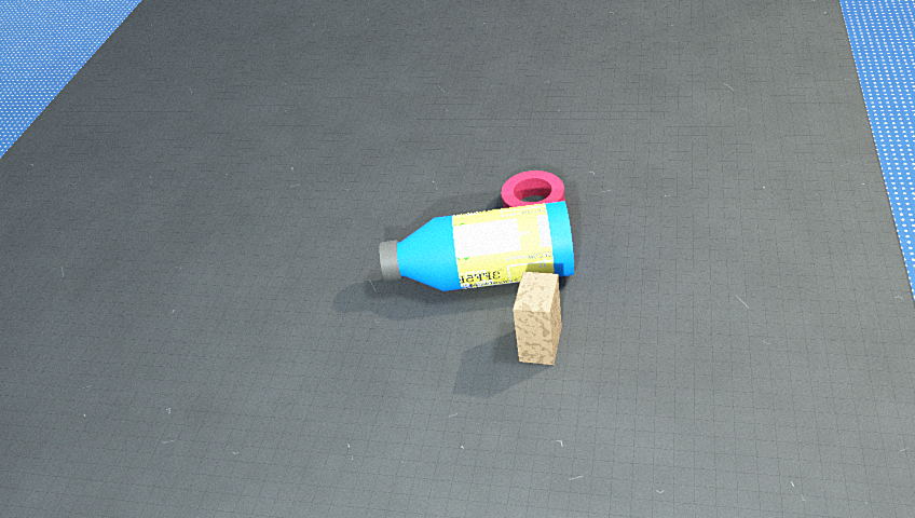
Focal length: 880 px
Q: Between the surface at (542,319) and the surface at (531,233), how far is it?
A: 3.2 inches
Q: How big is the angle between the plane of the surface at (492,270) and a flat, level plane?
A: 84 deg
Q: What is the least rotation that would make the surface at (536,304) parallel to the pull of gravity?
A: 88 deg
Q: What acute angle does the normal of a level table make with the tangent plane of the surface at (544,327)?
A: 0 deg
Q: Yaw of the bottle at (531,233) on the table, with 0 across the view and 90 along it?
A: 3 deg
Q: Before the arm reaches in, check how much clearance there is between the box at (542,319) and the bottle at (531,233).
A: 1.1 inches
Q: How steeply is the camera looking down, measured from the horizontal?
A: 43 deg
